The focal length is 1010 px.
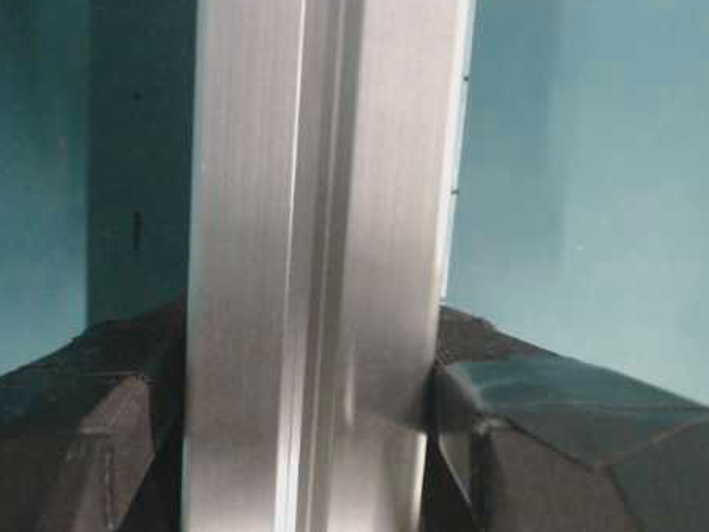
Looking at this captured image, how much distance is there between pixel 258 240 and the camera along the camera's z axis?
11.6 centimetres

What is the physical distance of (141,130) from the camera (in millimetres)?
170

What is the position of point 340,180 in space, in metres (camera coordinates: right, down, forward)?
(-0.002, -0.010, 0.115)

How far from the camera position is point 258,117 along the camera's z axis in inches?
4.46

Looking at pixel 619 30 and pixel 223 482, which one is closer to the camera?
pixel 223 482

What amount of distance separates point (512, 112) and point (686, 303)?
0.048m

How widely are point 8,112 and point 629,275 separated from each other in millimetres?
114

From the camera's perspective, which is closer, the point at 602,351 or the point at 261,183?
the point at 261,183

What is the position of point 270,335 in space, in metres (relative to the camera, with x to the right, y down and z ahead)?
(-0.010, 0.008, 0.118)

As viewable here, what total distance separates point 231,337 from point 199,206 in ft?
0.052

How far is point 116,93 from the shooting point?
16.9cm

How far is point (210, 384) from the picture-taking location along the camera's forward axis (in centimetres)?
11.8

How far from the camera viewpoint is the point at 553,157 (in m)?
0.179

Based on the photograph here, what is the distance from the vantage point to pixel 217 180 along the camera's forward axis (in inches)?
4.49

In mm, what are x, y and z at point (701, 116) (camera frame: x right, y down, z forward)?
(61, -26, 178)

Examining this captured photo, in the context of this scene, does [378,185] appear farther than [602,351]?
No

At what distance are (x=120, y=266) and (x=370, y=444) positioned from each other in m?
0.074

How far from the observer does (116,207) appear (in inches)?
6.84

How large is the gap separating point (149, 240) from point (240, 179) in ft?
0.215

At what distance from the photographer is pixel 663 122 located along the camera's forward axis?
7.03 inches
